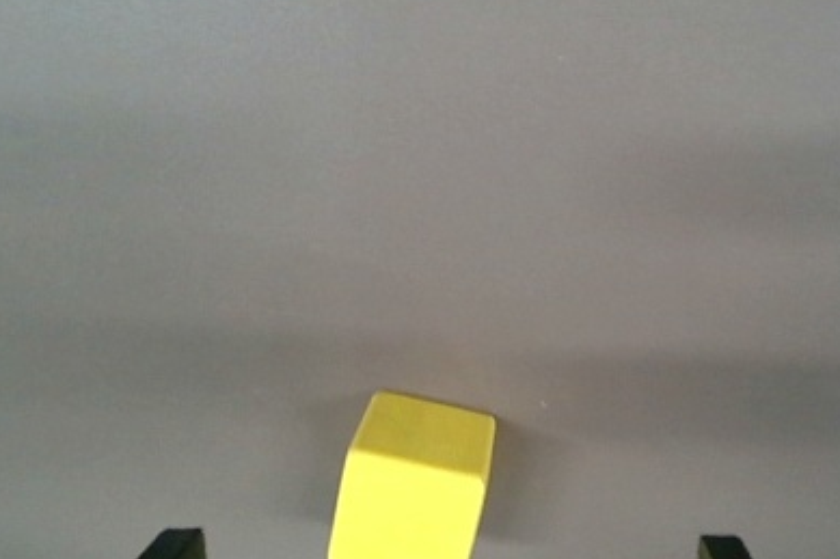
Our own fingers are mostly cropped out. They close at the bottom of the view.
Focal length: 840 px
| the block horizontal side vs hand | Left |
